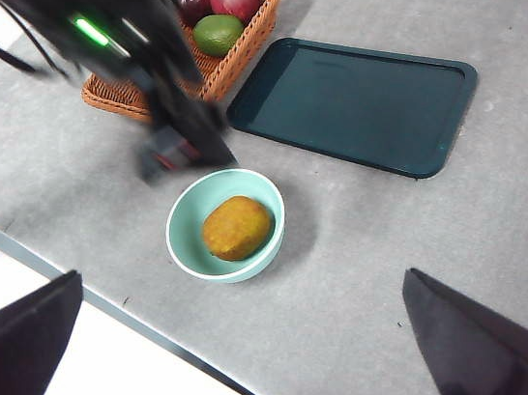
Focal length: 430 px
Measure longest side of the dark green plate at [384, 111]. -> Approx. 0.267 metres.
How far back from the lens is the brown wicker basket at [227, 72]? -> Approx. 0.551 metres.
How far back from the lens is the dark green plate at [384, 111]? -> Approx. 0.500 metres.
